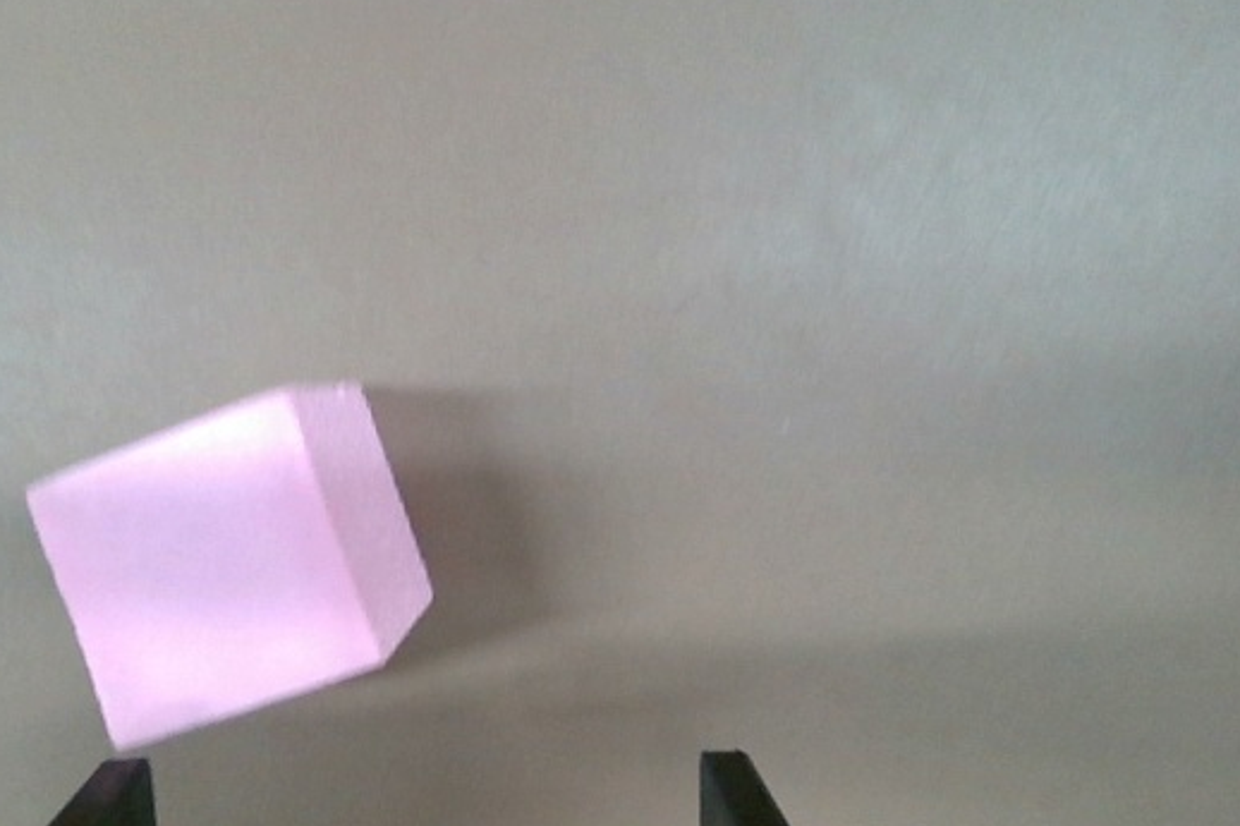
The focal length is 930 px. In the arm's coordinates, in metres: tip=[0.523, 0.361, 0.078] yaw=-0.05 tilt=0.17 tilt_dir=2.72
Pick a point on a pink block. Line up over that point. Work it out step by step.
Pink block: pixel (233, 556)
Spot straight below the gripper: (496, 639)
Gap right in the image: about -0.043 m
Gap up in the image: about 0.034 m
Image right, in the arm's axes = (cos(yaw), sin(yaw)) = (cos(-0.05), sin(-0.05)) = (0.999, -0.050)
Image up, in the arm's axes = (-sin(yaw), cos(yaw)) = (0.050, 0.999)
Move = gap right * image right + gap up * image up = -0.043 * (0.999, -0.050) + 0.034 * (0.050, 0.999) = (-0.041, 0.036) m
Goal = tip + move = (0.523, 0.361) + (-0.041, 0.036) = (0.482, 0.397) m
Distance to move = sqrt((-0.041)^2 + 0.036^2) = 0.055 m
Already lined up (within 0.02 m)? 0.055 >= 0.02, so no
